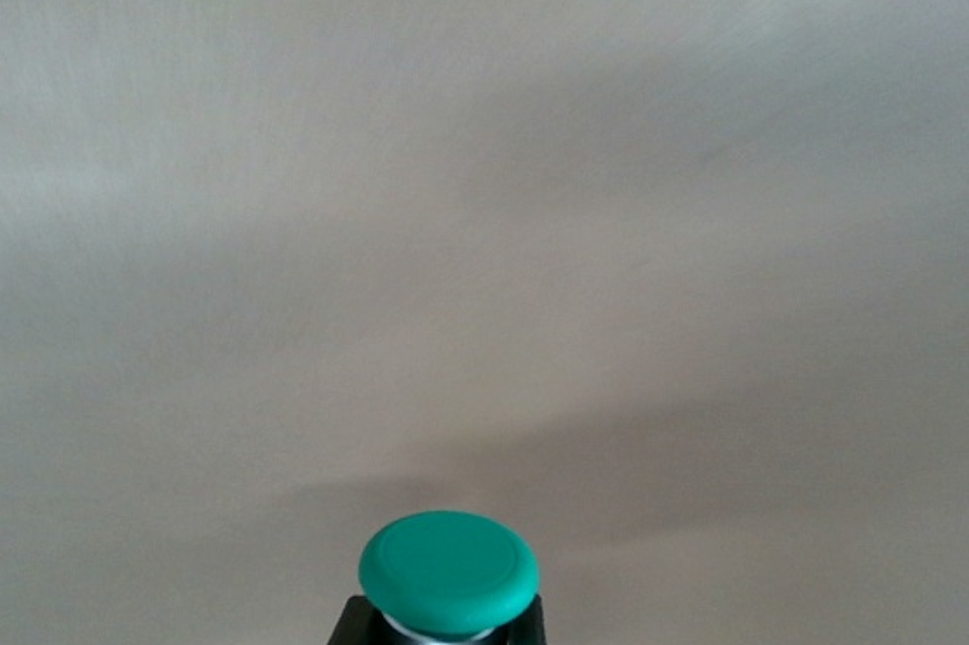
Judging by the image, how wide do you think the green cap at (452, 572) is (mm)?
36
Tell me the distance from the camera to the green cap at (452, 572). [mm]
137
